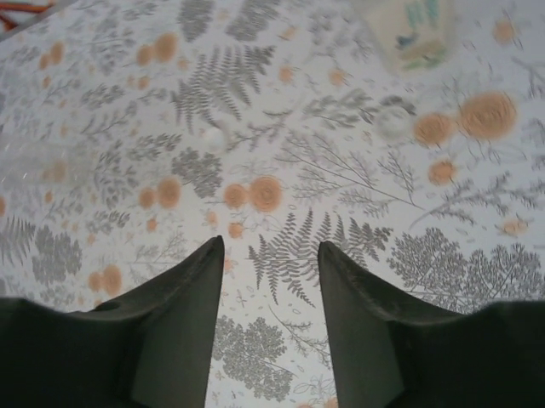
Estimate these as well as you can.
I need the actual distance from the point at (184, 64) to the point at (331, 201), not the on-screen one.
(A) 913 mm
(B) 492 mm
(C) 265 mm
(C) 265 mm
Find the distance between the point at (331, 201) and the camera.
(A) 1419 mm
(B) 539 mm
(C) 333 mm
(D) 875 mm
(C) 333 mm
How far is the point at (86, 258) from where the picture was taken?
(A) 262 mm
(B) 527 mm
(B) 527 mm
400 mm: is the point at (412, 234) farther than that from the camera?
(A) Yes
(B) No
(B) No
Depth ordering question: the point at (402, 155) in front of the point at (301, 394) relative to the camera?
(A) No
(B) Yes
(B) Yes
